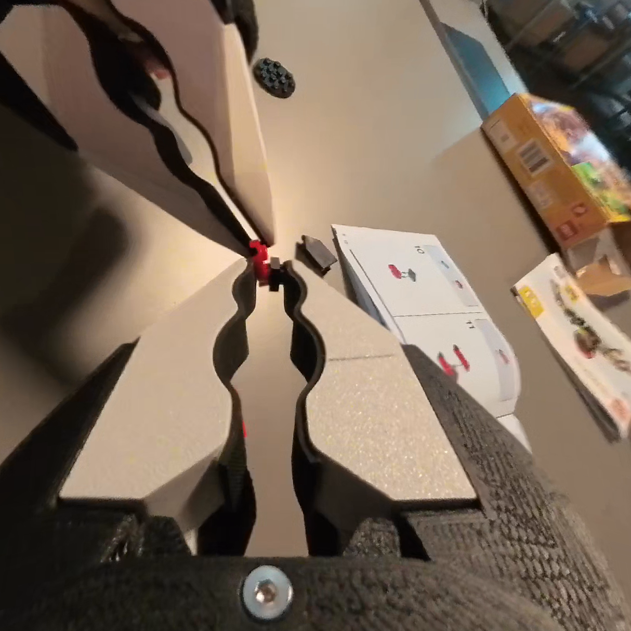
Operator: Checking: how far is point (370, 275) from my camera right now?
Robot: 252 mm
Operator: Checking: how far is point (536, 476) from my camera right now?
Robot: 73 mm
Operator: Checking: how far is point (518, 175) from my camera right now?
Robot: 443 mm
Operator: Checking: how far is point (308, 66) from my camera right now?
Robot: 321 mm
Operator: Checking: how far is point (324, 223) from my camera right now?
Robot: 260 mm
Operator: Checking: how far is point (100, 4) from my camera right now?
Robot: 130 mm
